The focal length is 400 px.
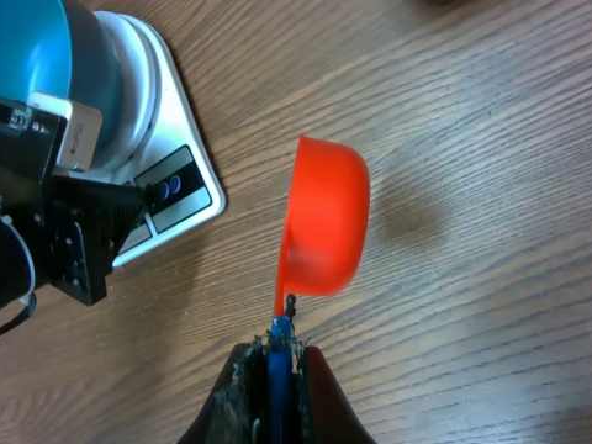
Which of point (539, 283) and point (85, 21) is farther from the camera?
point (85, 21)

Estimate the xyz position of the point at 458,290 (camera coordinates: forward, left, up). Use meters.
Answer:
(0.265, -0.107, -0.045)

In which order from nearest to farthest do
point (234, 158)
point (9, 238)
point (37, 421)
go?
point (9, 238) < point (234, 158) < point (37, 421)

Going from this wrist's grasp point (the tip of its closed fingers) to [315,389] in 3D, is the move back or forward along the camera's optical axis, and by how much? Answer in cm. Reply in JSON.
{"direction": "back", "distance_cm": 2.5}

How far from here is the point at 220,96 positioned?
34.2 cm

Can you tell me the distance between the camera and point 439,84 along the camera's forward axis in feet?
0.879

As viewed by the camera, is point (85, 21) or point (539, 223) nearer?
point (539, 223)

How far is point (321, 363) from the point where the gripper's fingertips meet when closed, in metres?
0.016

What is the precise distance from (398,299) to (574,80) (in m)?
0.171

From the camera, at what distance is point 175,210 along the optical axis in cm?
34.4

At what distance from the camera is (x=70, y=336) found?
0.429 meters

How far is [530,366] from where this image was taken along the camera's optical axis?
0.248 meters

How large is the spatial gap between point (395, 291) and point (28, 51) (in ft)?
1.281

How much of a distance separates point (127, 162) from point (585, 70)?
345 millimetres

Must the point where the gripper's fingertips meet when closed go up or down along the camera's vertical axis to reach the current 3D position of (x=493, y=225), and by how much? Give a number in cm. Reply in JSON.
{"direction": "up", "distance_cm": 3.2}

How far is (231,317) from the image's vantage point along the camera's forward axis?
0.342 meters

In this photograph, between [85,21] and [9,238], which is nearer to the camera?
[9,238]

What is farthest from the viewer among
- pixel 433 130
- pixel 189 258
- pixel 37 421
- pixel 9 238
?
pixel 37 421

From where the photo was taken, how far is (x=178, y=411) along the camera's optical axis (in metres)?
0.368

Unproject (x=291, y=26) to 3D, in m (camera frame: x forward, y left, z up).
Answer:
(0.312, 0.004, 0.153)

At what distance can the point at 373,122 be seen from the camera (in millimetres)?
287

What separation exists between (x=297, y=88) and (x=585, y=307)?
0.790 feet

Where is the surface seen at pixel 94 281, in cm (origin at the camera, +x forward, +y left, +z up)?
(26.2, 13.3, -4.0)

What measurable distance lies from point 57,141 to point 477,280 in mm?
273

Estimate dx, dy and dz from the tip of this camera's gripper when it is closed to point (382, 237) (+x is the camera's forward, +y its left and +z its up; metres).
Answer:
(0.191, -0.063, 0.023)

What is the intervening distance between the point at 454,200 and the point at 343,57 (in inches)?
5.18

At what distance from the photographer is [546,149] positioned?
0.243 metres
